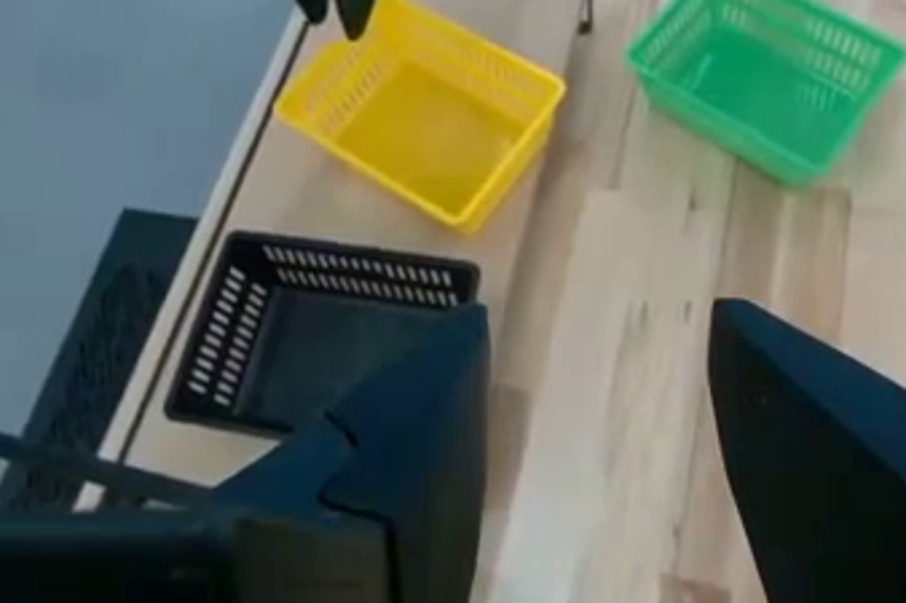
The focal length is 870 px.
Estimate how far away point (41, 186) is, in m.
1.73
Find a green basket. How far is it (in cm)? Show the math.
Pixel: (767, 71)
Edges: (664, 10), (859, 123)
Span in the image = √((859 − 664)² + (123 − 10)²) = 225 px
True span ≈ 15.6 cm
Distance = focal length × true span ÷ span in the image = 870 × 15.6 ÷ 225 = 60.3 cm
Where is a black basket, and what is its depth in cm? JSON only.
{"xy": [314, 306], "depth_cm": 55.4}
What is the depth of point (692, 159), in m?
0.61
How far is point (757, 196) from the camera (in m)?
0.59
